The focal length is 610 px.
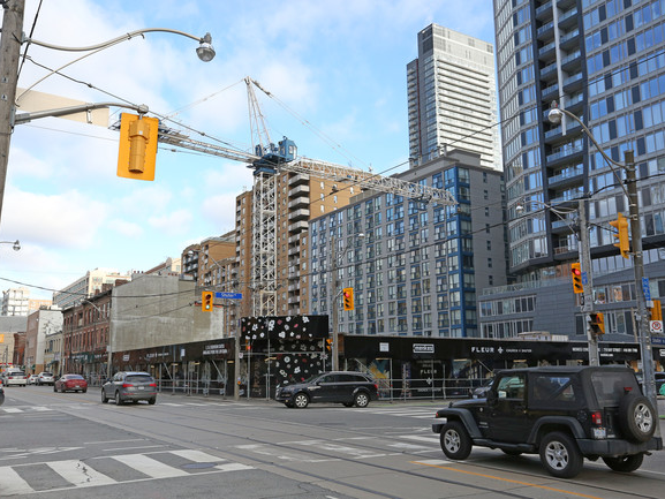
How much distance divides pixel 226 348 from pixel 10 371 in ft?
131

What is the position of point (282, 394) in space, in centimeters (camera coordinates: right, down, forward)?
(-234, 683, 2865)

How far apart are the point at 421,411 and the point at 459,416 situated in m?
14.7

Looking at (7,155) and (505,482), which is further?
(505,482)

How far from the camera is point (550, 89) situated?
77349mm

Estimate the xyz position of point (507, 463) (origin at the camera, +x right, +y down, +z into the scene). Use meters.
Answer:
(3.28, 4.02, 11.55)

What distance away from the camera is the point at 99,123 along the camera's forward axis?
9.26m

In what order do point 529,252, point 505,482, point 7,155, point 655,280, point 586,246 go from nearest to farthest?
1. point 7,155
2. point 505,482
3. point 586,246
4. point 655,280
5. point 529,252

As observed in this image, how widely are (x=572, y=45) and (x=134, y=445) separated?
76.8 metres

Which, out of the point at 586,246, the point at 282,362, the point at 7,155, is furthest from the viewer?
the point at 282,362

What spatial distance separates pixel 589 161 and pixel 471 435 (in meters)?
66.6

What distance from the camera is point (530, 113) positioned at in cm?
8006

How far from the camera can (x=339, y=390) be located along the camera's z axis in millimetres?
29379

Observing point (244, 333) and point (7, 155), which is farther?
point (244, 333)

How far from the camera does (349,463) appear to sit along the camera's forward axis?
1145 cm

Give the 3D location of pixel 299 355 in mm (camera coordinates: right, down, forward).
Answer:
(-2041, 6449, 37051)

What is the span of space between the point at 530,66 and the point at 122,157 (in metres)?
80.6

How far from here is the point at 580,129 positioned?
72.1 m

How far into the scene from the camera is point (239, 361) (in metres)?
37.2

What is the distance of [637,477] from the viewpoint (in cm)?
1025

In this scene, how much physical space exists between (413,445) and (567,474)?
5.04 m

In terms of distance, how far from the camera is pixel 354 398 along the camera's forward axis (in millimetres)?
29508

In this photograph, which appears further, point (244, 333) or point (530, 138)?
point (530, 138)
